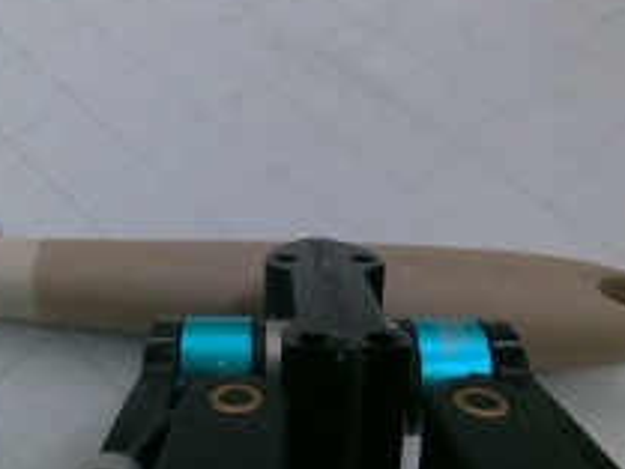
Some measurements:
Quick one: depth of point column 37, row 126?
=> Looks like 14.5 centimetres.
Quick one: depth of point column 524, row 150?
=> Looks like 16.4 centimetres.
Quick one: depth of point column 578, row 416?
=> Looks like 11.9 centimetres.
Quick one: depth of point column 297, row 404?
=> Looks like 7.4 centimetres.
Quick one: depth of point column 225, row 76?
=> Looks like 16.4 centimetres.
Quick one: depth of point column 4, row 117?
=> Looks like 14.5 centimetres.
